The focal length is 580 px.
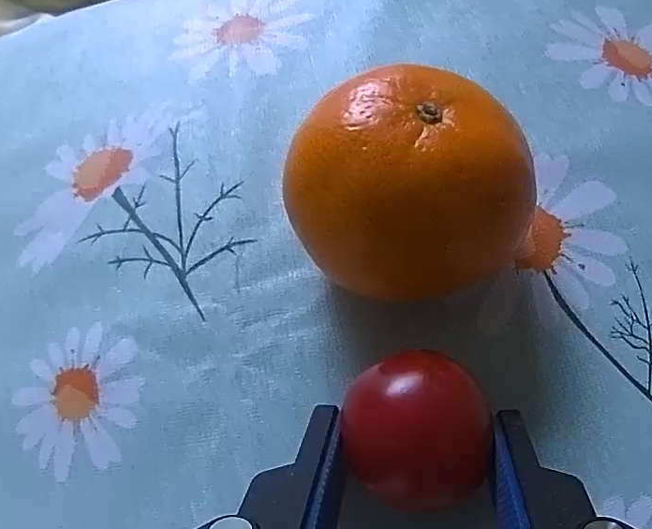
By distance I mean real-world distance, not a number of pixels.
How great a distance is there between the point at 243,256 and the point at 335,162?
0.161ft

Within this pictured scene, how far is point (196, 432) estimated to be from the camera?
13.2 cm

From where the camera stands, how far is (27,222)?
0.170 meters

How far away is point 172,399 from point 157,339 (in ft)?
0.056

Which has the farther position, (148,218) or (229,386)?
(148,218)

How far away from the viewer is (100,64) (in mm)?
205

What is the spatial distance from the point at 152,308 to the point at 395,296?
67mm

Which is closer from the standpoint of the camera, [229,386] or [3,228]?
[229,386]

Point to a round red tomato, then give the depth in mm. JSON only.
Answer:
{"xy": [416, 429], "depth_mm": 102}

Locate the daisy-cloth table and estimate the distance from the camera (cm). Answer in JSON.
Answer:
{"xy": [255, 15], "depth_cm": 21.0}

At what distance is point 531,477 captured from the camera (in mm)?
88

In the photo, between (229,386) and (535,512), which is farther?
(229,386)

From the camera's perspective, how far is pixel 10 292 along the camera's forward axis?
157 mm

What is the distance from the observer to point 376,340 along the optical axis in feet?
0.459

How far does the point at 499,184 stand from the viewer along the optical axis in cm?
11.4

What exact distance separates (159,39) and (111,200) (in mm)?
77

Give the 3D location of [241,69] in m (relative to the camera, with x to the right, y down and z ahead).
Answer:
(-0.031, -0.068, 0.194)

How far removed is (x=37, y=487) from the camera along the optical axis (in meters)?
0.128

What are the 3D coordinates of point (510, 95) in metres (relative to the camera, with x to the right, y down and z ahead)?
(0.059, -0.057, 0.178)
